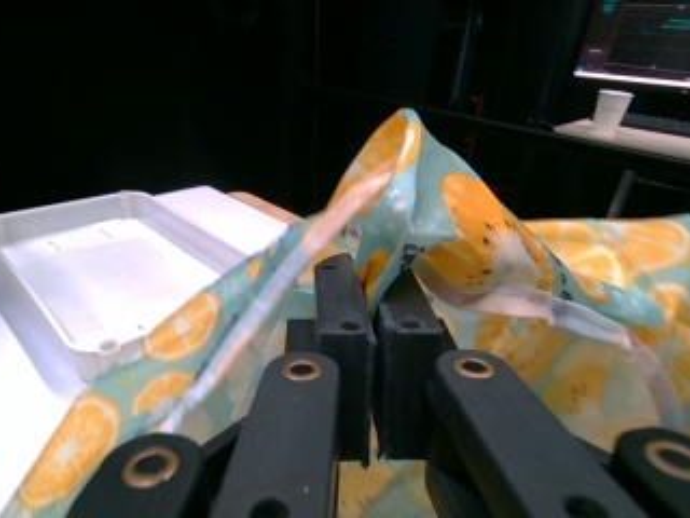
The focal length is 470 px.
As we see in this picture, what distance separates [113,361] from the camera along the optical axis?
0.343m

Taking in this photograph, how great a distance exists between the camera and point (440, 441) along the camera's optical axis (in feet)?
0.237

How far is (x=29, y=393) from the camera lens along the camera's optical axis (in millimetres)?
344

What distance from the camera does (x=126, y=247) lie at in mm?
563

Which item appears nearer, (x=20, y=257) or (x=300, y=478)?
(x=300, y=478)

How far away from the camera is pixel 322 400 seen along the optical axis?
0.204 feet

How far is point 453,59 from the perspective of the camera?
196.5cm

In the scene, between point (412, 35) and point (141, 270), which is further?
point (412, 35)

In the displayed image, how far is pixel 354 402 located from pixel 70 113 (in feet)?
4.315

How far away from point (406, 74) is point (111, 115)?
912mm

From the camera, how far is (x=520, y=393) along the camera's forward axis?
6.5 cm

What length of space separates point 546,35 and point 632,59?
0.432 metres

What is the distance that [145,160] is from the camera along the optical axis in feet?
4.358

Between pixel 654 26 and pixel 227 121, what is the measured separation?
1.271m

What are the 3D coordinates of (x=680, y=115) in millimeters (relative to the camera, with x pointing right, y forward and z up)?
(988, 1433, 424)

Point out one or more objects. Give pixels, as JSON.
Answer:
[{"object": "fabric", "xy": [464, 232]}]

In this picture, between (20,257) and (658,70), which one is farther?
(658,70)

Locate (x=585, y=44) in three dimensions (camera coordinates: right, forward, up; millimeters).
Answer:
(732, 1467, 657)
